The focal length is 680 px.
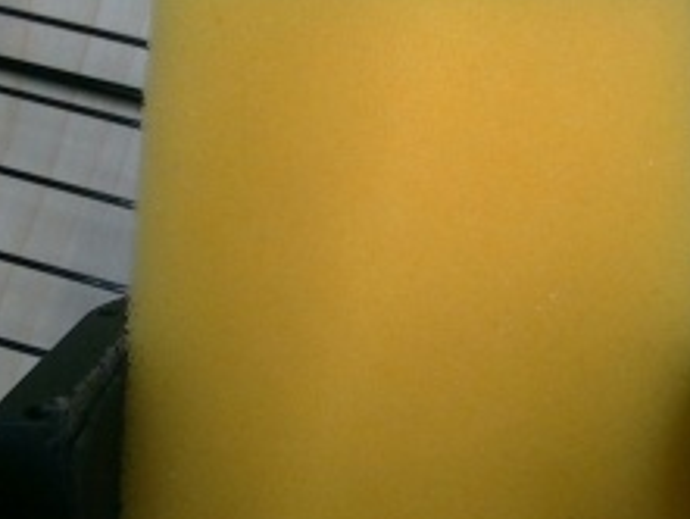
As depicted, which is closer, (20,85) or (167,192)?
(167,192)

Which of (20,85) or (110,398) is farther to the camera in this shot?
(20,85)

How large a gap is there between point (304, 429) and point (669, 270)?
4.4 centimetres

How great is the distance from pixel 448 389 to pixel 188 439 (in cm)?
2.9

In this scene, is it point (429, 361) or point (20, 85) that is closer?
point (429, 361)

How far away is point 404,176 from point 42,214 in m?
0.14

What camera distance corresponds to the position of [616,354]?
74 mm

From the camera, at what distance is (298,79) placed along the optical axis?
7.5 cm

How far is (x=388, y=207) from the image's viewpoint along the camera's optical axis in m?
0.07

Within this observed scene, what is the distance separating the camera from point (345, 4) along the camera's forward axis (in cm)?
7.5

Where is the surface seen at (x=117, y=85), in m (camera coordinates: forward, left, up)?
(0.185, 0.061, 0.046)

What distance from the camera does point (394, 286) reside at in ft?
0.24

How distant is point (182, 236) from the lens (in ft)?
0.25

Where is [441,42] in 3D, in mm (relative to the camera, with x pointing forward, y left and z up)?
(75, -11, 24)

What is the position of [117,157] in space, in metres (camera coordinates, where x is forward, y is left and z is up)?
(0.181, 0.060, 0.027)

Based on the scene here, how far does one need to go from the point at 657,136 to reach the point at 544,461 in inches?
1.52

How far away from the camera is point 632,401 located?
74mm

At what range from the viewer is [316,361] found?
0.07 meters

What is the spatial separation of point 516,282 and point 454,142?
17 mm

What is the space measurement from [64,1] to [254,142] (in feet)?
0.48

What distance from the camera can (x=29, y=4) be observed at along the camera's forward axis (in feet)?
0.62
